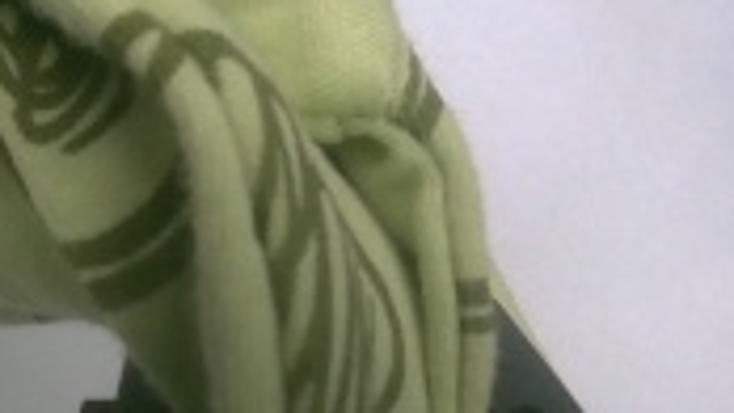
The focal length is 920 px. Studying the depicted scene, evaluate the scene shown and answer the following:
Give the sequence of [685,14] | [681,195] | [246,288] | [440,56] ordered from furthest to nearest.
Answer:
[685,14], [681,195], [440,56], [246,288]

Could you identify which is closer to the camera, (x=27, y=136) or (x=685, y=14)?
(x=27, y=136)

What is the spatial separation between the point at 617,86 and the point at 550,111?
0.04m

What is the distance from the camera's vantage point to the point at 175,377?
0.236 feet

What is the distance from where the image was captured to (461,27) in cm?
33.0

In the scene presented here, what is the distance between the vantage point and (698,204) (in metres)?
0.36

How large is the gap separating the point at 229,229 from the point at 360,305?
1.2cm

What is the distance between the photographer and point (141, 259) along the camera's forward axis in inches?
2.72

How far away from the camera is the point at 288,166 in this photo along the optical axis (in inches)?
2.63

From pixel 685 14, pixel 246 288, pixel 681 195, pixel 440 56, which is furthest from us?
pixel 685 14

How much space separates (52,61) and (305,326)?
1.07 inches

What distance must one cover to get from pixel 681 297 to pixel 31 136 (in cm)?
30.6

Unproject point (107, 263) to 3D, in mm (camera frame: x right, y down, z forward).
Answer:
(-20, 4, 69)

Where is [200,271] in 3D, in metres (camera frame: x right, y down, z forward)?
(-0.012, 0.005, 0.065)

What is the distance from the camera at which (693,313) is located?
34.0 cm

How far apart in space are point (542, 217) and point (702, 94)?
0.10m

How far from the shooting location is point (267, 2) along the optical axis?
0.251 feet

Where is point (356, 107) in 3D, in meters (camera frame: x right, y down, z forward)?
(-0.001, -0.008, 0.076)

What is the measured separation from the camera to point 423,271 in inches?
3.03

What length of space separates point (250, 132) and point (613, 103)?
304 millimetres

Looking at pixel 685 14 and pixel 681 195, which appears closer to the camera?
pixel 681 195

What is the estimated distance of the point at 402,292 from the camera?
0.247 feet
